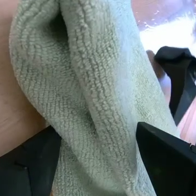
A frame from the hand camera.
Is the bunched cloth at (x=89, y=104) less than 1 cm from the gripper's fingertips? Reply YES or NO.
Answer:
NO
